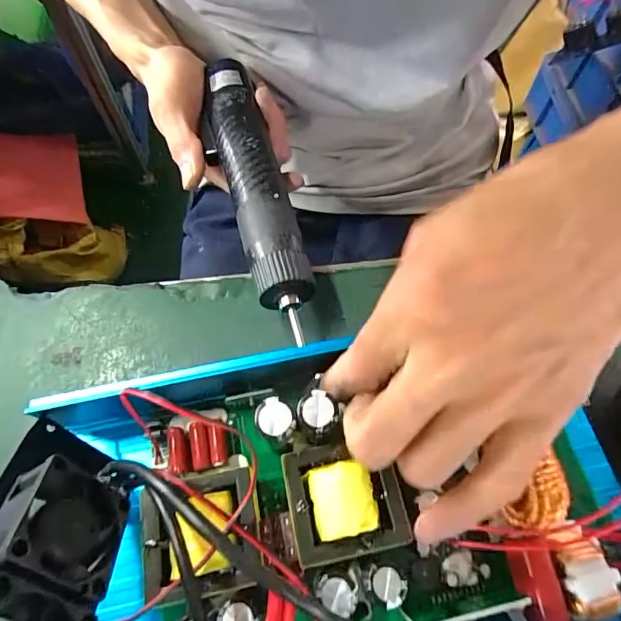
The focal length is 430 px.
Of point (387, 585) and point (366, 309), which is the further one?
point (366, 309)

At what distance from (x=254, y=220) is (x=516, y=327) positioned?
6.28 inches

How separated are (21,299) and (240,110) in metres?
0.183

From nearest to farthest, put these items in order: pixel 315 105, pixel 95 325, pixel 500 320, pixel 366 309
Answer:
pixel 500 320 < pixel 95 325 < pixel 366 309 < pixel 315 105

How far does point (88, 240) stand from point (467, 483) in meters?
0.992

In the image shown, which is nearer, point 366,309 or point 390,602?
point 390,602

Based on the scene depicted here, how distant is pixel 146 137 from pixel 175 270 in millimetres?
360

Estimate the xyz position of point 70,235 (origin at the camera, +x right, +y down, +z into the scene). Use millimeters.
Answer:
(-594, -186, 1070)

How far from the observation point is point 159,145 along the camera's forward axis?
1.180 m

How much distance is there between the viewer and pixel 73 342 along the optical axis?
25.6cm

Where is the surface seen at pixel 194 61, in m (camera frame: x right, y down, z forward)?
(-0.081, -0.173, 0.300)

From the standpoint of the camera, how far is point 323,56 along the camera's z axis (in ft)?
1.137

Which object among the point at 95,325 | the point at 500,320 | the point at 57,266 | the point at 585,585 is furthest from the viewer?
the point at 57,266

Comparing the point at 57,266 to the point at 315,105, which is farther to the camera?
the point at 57,266

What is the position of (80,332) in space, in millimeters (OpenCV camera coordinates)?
(-137, 13, 258)

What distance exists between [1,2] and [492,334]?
1118 millimetres

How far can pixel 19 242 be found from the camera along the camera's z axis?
3.031 feet

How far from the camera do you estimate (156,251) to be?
116.5 centimetres

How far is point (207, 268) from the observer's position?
0.395 metres

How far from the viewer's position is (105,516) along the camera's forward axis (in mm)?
167

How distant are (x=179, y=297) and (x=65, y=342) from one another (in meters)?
0.070

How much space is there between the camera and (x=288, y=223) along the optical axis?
25.0cm

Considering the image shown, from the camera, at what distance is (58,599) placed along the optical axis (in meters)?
0.135
